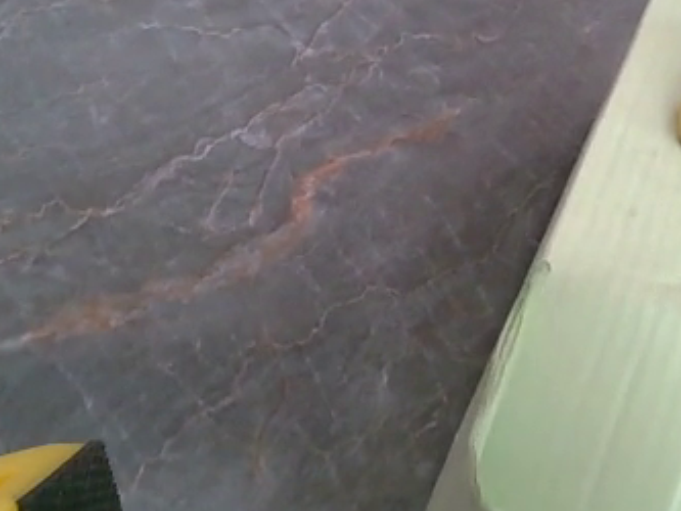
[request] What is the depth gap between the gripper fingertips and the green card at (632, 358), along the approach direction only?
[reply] About 1.9 inches
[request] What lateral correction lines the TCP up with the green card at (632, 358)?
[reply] 1.3 inches to the right
